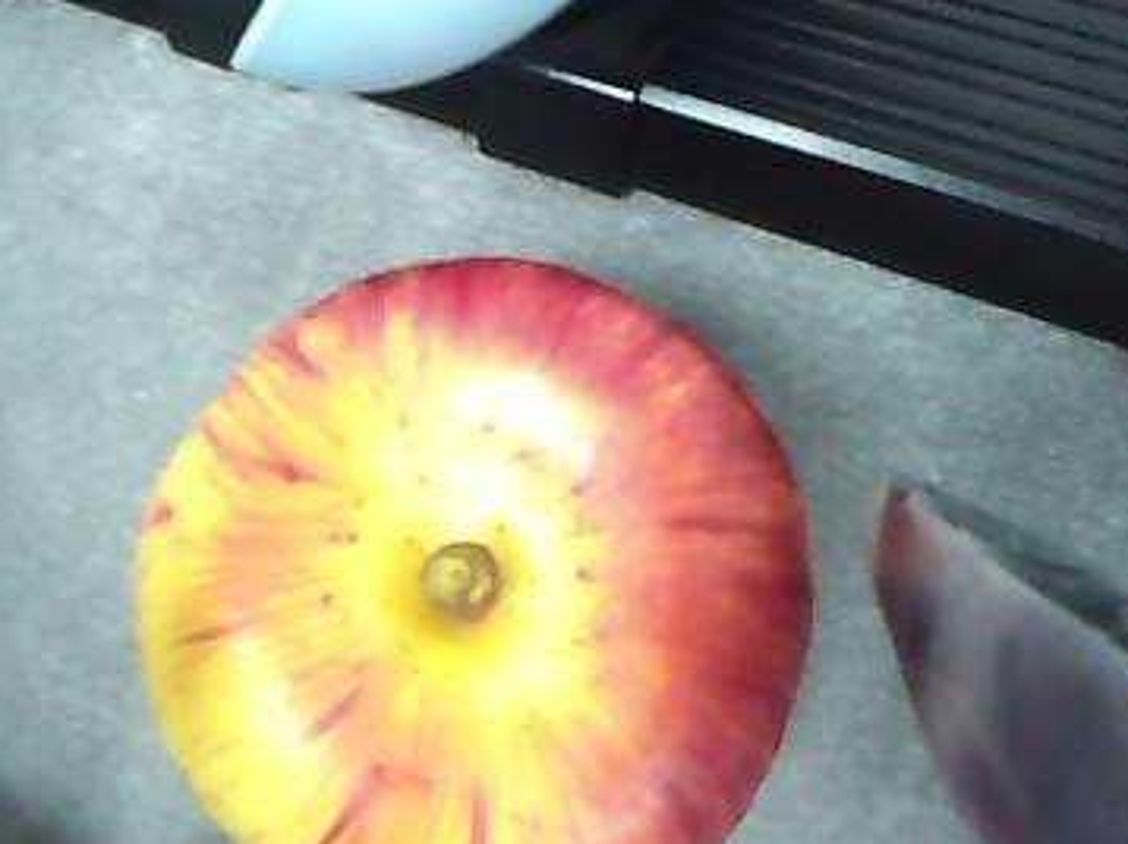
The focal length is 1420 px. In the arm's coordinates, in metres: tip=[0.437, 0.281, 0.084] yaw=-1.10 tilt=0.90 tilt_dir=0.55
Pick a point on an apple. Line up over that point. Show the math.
Apple: pixel (471, 577)
Where the gripper would land: (392, 515)
Gap right in the picture ≈ 0.008 m
Gap up in the picture ≈ -0.005 m
Picture right, in the arm's axes = (cos(yaw), sin(yaw)) = (cos(-1.10), sin(-1.10)) = (0.454, -0.891)
Picture up, in the arm's axes = (-sin(yaw), cos(yaw)) = (0.891, 0.454)
Move = gap right × picture right + gap up × picture up = 0.008 × (0.454, -0.891) + (-0.005) × (0.891, 0.454) = (-0.001, -0.009) m
Goal = tip + move = (0.437, 0.281) + (-0.001, -0.009) = (0.436, 0.272) m
Distance to move = √((-0.001)² + (-0.009)²) = 0.009 m
Already lined up (within 0.02 m)? 0.009 < 0.02, so yes
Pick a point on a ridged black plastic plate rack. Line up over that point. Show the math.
Ridged black plastic plate rack: pixel (937, 92)
Where the gripper would land: (392, 515)
Gap right in the picture ≈ 0.077 m
Gap up in the picture ≈ 0.081 m
Picture right, in the arm's axes = (cos(yaw), sin(yaw)) = (cos(-1.10), sin(-1.10)) = (0.454, -0.891)
Picture up, in the arm's axes = (-sin(yaw), cos(yaw)) = (0.891, 0.454)
Move = gap right × picture right + gap up × picture up = 0.077 × (0.454, -0.891) + 0.081 × (0.891, 0.454) = (0.107, -0.032) m
Goal = tip + move = (0.437, 0.281) + (0.107, -0.032) = (0.544, 0.249) m
Distance to move = √(0.107² + (-0.032)²) = 0.112 m
Already lined up (within 0.02 m)? 0.112 ≥ 0.02, so no
